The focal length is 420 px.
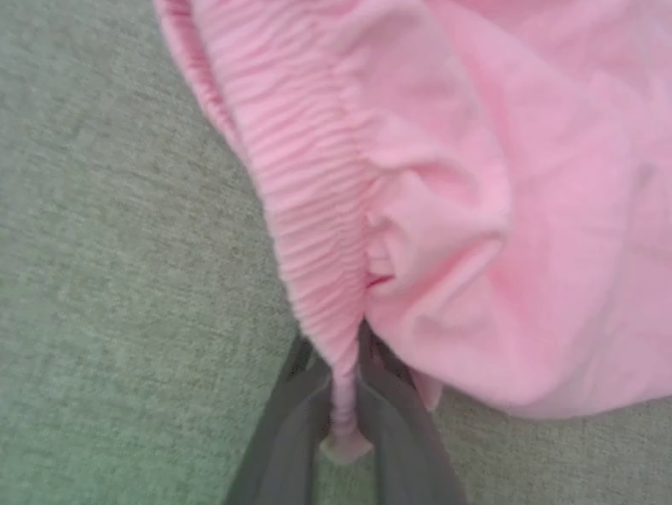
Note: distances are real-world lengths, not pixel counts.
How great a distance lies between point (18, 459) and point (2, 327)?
0.96 inches

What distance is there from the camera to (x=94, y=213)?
0.300ft

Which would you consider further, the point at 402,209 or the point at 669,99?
the point at 669,99

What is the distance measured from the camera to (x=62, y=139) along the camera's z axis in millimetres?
94

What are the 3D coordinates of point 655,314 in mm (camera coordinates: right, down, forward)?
(93, 18, 117)

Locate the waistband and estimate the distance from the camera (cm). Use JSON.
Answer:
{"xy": [320, 237], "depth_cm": 7.8}

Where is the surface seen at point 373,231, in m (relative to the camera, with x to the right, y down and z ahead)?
(0.007, -0.004, 0.083)

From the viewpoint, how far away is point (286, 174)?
0.076 meters

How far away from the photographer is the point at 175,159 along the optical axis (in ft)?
0.327

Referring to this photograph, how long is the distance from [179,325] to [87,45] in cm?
7.0

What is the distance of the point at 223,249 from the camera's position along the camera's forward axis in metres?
0.098

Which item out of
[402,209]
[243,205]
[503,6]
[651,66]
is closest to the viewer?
[402,209]

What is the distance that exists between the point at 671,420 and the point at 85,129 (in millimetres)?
187

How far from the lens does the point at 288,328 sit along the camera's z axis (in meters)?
0.098

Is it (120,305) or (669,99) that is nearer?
(120,305)

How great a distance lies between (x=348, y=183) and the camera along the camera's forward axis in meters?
0.078

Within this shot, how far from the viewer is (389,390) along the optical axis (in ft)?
0.236

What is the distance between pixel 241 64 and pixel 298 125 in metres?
0.015
